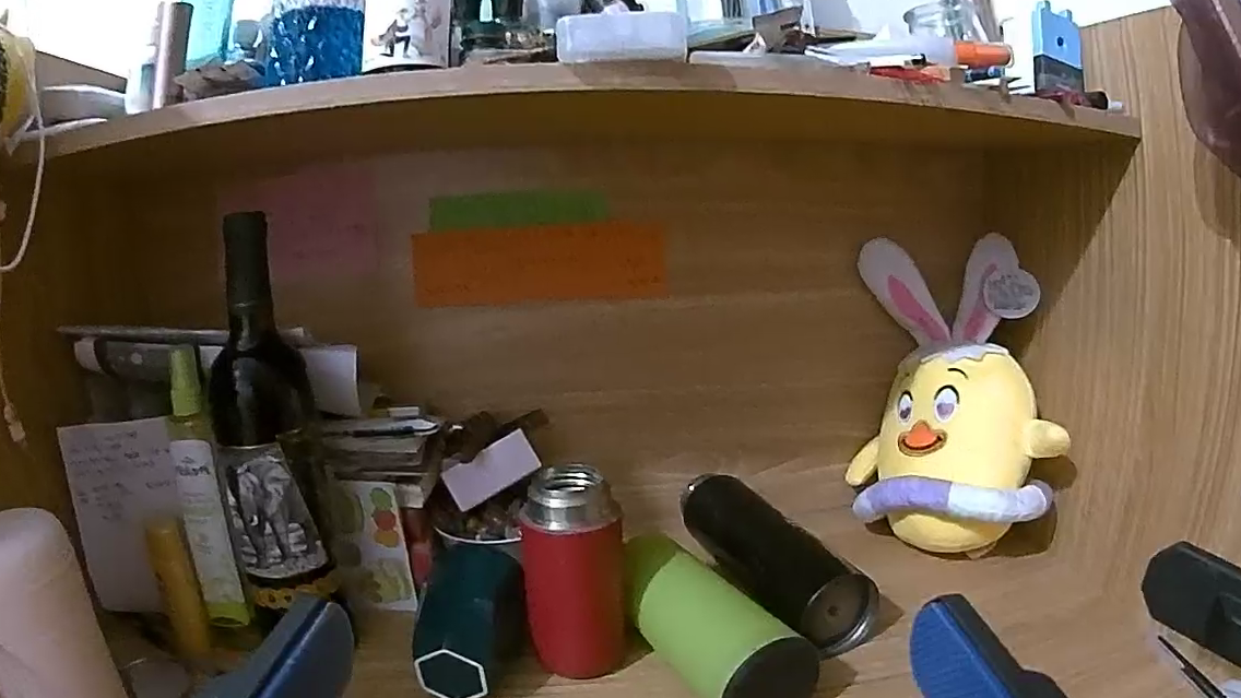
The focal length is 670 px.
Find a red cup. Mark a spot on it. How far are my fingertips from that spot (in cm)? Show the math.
Where the fingertips would meet: pixel (631, 585), depth ≈ 13.1 cm
Red cup: pixel (570, 579), depth ≈ 37.6 cm
Ahead = object depth - fingertip depth = 37.6 - 13.1 = 24.5 cm
Right of the fingertips ≈ -3.6 cm
Down from the fingertips ≈ 6.2 cm
Straight-line distance = √(ahead² + right² + down²) = √(24.5² + (-3.6)² + 6.2²) = 25.5 cm
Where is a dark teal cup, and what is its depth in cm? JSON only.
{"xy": [464, 628], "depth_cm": 36.5}
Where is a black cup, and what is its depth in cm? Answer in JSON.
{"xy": [778, 568], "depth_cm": 43.0}
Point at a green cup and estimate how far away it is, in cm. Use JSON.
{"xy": [721, 645], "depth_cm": 34.0}
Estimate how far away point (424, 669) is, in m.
0.36
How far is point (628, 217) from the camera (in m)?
0.54
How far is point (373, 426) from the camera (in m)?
0.45
